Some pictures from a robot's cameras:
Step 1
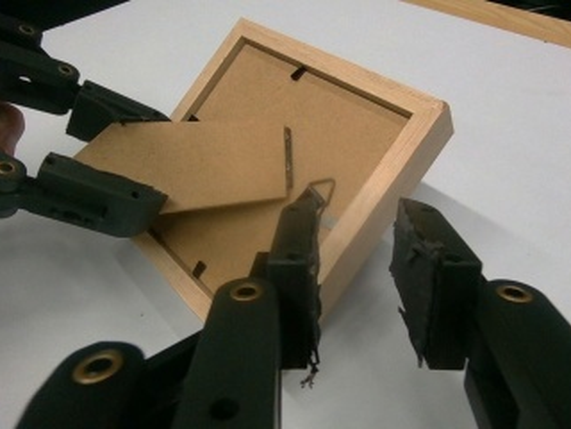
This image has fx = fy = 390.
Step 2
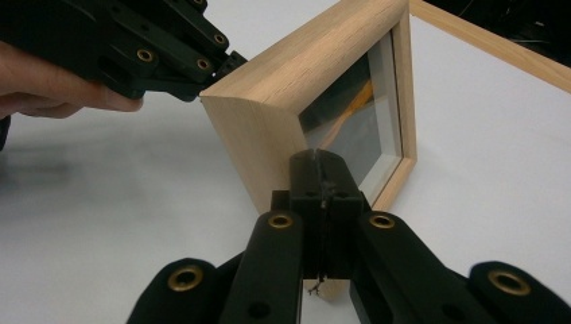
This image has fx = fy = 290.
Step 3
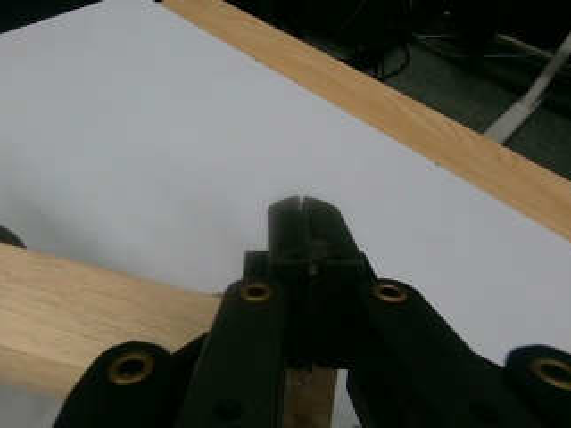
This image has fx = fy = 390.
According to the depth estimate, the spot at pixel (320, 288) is 0.078 metres from the camera.
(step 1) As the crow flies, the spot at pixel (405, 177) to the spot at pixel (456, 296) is 0.077 metres.
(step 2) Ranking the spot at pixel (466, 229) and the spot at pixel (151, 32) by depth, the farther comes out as the spot at pixel (466, 229).
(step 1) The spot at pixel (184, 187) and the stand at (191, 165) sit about 0.009 metres from each other.
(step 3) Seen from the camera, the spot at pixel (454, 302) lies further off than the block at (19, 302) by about 0.158 metres.
